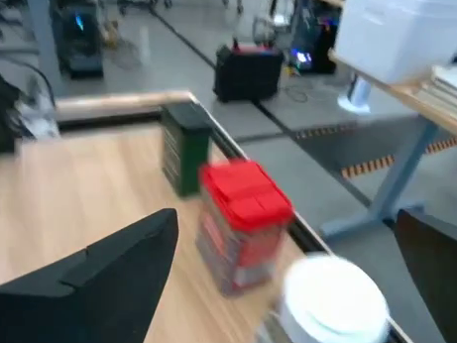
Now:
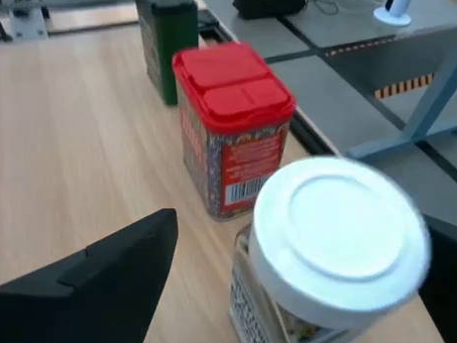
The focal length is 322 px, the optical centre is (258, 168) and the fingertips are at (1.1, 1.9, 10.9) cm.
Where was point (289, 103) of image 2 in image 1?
[289, 208]
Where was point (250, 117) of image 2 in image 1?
[262, 220]
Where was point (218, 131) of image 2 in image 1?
[239, 230]
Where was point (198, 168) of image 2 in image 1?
[216, 254]
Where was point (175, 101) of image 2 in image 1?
[189, 195]
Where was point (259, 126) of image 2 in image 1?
[268, 226]
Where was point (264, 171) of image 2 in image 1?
[268, 259]
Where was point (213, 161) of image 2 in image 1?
[234, 251]
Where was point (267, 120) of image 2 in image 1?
[273, 222]
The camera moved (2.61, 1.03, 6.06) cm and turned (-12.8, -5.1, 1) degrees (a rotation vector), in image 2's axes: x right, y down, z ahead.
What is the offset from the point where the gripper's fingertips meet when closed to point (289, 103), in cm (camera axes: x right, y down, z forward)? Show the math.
Same point in image 1: (289, 208)
Lens distortion: small
Without the rotation = (289, 208) rotated by (12.8, 5.1, -1) degrees = (318, 135)
Shift in y = 135 − 103 = 32 px
Pixels from centre = 135 − 168 = -33 px
Depth = (focal length × move down − pixels from centre × move ahead) / shift = (322 × 1.03 − (-33) × 6.06) / 32 = (331.66 − (-199.98)) / 32 = 531.64 / 32 = 16.6 cm
Right of the camera = (x − centre x) × depth / focal length = (289 − 258) × 16.6 / 322 = 1.6 cm
Down from the camera = (y − centre y) × depth / focal length = (103 − 168) × 16.6 / 322 = -3.4 cm
From the fingertips = (right, down, depth) − fingertips = (1.6, -3.4, 16.6) − (1.1, 1.9, 10.9) = (0.5, -5.3, 5.7) cm
Between the fingers? no
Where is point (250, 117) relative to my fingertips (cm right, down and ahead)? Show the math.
Same point in image 1: (262, 220)
Lens distortion: small
Without the rotation = (262, 220) rotated by (12.8, 5.1, -1) degrees = (291, 147)
Shift in x = 291 − 250 = 41 px
Pixels from centre = 291 − 258 = 33 px
Depth = (focal length × move right − pixels from centre × move ahead) / shift = (322 × 2.61 − 33 × 6.06) / 41 = (840.42 − 199.98) / 41 = 640.44 / 41 = 15.6 cm
Right of the camera = (x − centre x) × depth / focal length = (250 − 258) × 15.6 / 322 = -0.4 cm
Down from the camera = (y − centre y) × depth / focal length = (117 − 168) × 15.6 / 322 = -2.5 cm
From the fingertips = (right, down, depth) − fingertips = (-0.4, -2.5, 15.6) − (1.1, 1.9, 10.9) = (-1.5, -4.4, 4.7) cm
Between the fingers? no
